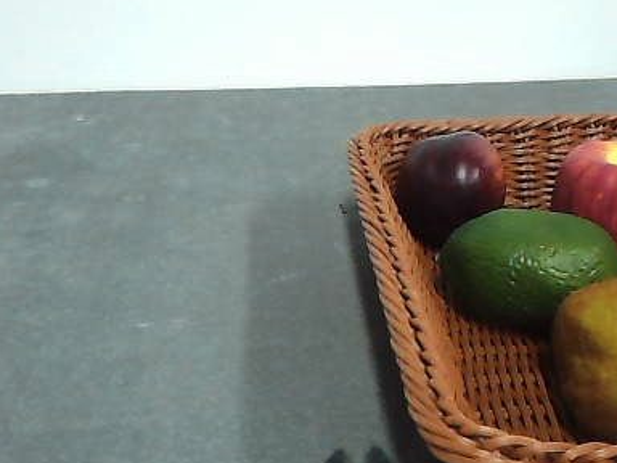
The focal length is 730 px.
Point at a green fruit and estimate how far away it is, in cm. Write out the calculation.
Location: (513, 262)
Edge pixels: (458, 306), (588, 220)
Size in pixels = √((588 − 458)² + (306 − 220)²) = 156 px
Physical size ≈ 7.0 cm
Distance from the camera = focal length × physical size / size in pixels = 730 × 7.0 / 156 = 32.8 cm
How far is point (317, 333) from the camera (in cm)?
36.1
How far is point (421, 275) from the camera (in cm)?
36.2
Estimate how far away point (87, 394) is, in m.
0.319
